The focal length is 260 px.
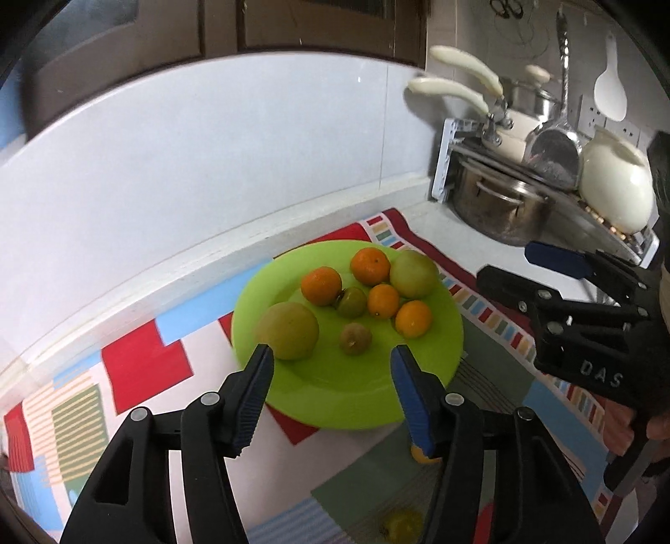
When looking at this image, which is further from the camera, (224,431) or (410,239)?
(410,239)

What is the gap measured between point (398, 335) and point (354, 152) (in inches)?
9.31

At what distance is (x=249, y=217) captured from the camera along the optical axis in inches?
10.82

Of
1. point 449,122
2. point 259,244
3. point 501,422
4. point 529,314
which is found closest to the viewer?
point 501,422

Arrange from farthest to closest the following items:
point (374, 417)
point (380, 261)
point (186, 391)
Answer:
point (380, 261) → point (186, 391) → point (374, 417)

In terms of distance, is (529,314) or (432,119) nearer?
(529,314)

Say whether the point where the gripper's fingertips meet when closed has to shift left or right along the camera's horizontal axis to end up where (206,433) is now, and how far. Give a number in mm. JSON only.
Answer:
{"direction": "left", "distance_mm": 35}

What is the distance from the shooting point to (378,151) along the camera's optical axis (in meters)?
0.332

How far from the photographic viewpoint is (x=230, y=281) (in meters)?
0.277

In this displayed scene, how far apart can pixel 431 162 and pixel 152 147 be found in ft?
1.465

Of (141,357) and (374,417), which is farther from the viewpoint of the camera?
(141,357)

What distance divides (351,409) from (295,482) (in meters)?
0.072

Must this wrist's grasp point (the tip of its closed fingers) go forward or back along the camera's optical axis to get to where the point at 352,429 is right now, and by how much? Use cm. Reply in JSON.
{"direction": "forward", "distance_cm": 3.1}

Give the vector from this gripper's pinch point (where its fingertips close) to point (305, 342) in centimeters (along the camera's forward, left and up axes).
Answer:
(6.9, 2.1, -1.2)

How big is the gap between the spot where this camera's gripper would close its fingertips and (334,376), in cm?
8.7

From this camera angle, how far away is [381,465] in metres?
0.156

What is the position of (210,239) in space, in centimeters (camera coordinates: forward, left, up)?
(25.7, 13.3, 4.9)

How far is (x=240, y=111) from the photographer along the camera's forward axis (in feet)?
0.636

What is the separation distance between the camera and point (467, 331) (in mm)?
241

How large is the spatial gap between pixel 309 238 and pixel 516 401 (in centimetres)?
30.2

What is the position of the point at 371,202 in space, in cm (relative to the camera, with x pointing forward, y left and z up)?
(36.2, -5.7, 11.9)

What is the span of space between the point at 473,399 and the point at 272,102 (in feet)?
1.115

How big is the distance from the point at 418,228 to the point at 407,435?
30.2cm

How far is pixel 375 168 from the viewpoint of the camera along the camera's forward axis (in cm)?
34.8

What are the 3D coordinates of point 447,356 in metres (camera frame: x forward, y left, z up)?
(0.204, -0.101, -0.063)

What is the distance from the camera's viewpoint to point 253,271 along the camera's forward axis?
28.8 centimetres

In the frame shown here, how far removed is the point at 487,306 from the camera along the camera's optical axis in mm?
264
